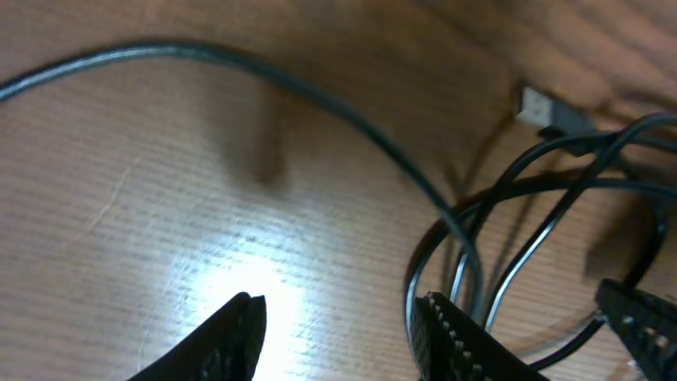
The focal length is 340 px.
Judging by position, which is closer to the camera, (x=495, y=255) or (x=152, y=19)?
(x=152, y=19)

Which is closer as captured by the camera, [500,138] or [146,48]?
[146,48]

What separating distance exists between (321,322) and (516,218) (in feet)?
0.307

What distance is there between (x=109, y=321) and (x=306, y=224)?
0.086 metres

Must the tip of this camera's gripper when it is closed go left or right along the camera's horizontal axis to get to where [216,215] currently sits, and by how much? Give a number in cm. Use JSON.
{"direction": "left", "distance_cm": 4.6}

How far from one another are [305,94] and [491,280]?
0.112 meters

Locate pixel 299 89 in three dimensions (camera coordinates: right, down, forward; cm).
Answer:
(-1.5, -3.5, 11.9)

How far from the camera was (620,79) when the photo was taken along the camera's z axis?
133 millimetres

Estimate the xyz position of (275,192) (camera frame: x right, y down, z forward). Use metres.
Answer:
(-0.025, 0.000, 0.128)

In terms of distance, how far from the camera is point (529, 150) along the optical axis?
134mm

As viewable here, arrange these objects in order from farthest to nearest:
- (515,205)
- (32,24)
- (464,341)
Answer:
(515,205)
(32,24)
(464,341)

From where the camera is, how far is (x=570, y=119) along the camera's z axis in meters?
0.134

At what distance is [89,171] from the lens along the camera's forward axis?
0.385 ft

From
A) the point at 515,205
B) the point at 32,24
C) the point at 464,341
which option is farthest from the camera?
the point at 515,205

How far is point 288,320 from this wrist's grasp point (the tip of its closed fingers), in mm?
56

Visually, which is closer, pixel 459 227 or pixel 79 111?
pixel 79 111

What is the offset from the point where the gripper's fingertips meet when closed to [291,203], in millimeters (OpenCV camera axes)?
(-18, -29, 35)

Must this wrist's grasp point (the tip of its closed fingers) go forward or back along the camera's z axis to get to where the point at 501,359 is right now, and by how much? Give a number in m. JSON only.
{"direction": "back", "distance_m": 0.035}

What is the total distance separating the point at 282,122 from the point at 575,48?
11.3 centimetres

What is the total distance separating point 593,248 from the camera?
153 mm

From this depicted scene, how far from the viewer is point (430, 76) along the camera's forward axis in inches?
4.87

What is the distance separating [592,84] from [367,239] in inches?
4.20

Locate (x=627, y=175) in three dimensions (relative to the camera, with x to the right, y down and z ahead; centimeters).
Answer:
(12.1, -0.7, 14.4)

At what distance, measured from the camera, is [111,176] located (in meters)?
0.119

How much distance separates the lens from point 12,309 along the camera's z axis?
0.416 feet

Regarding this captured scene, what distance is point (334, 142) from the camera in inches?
4.95

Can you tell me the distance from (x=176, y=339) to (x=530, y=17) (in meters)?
0.184
